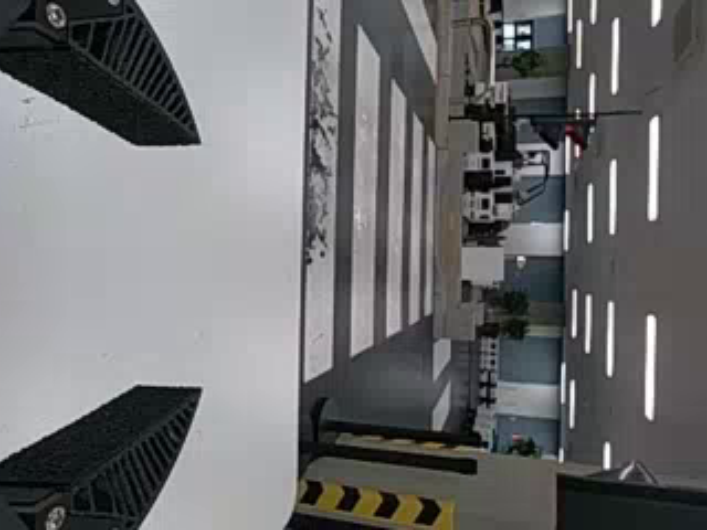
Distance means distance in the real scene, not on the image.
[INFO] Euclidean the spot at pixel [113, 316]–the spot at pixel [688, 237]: 5.4 m
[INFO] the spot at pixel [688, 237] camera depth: 4.6 m
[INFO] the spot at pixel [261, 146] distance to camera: 0.5 m
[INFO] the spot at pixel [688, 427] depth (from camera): 4.4 m
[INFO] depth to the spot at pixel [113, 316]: 0.4 m
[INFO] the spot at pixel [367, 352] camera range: 3.6 m
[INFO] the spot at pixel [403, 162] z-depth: 4.6 m
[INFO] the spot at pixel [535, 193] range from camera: 12.0 m
